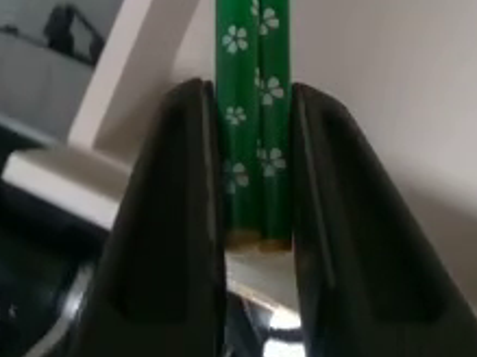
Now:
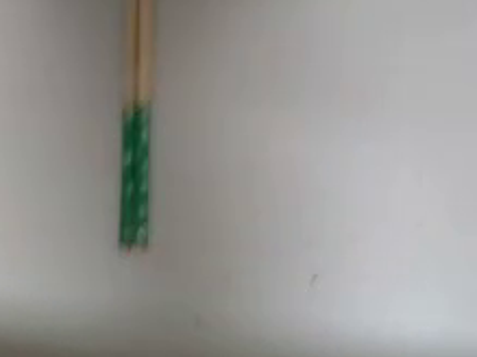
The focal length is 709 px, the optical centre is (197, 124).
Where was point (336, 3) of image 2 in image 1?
out of view
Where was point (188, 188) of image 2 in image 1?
[352, 47]
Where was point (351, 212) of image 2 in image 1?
[450, 94]
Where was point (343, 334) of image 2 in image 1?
[417, 166]
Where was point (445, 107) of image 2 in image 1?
out of view
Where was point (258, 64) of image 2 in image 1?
out of view
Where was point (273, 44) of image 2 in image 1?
out of view
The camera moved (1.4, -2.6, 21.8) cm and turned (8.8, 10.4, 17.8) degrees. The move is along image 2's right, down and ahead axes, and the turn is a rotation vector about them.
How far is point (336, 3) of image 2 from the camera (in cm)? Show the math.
Match in image 1: out of view, so can't triangulate
Depth by eye ≈ 36.0 cm
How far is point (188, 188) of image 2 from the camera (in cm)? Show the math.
Match in image 1: (352, 47)
Lens distortion: small
Without the rotation = (352, 47) rotated by (-8.8, -10.4, -17.8) degrees = (209, 132)
Disparity in y = 132 - 188 = -56 px
Pixels from centre = 132 - 124 = 8 px
Depth = (focal length * move down - pixels from centre * move ahead) / disparity = (709 * (-2.6) - 8 * 21.8) / (-56) = (-1843.4 - 174.4) / (-56) = -2017.8 / (-56) = 36.0 cm
